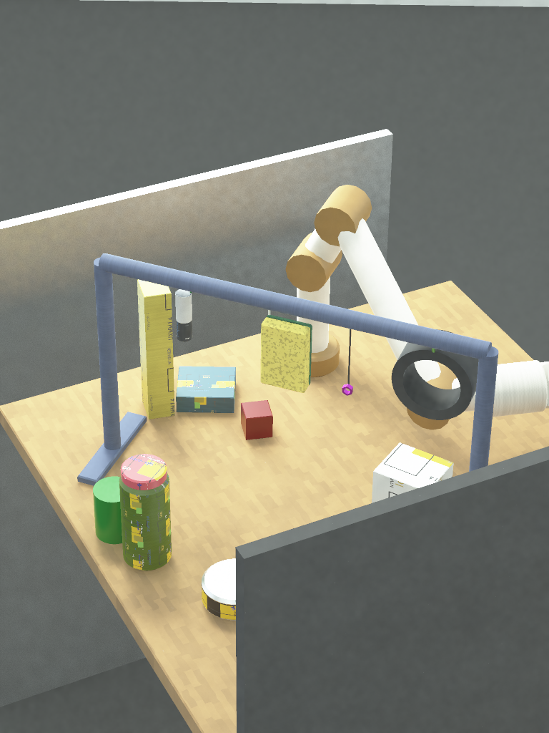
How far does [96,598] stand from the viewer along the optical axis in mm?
3355

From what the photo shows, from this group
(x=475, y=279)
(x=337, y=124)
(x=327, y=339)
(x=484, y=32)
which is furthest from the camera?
(x=484, y=32)

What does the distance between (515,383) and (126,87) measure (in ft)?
9.743

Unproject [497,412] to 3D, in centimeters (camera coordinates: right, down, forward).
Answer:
(30.4, 6.3, 258.0)

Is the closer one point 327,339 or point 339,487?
point 339,487

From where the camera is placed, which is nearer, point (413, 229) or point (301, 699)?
point (301, 699)

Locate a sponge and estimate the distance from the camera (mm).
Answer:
(286, 353), 2406 mm

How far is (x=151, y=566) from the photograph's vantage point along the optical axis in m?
2.443

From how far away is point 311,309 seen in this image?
7.776ft

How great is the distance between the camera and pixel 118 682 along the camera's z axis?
11.296 ft

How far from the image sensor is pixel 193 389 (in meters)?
2.727

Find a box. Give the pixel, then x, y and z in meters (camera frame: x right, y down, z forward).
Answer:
(156, 349), at (-0.166, -0.024, 2.647)

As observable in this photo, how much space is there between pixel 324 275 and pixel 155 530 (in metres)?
0.493

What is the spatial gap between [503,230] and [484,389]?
8.005 feet

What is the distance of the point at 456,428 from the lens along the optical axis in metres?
2.704

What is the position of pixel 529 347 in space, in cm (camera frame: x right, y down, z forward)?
(58.2, -4.3, 431.1)

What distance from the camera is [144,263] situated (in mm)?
2446

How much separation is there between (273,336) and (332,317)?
8.6 cm

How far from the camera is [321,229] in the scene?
264.8cm
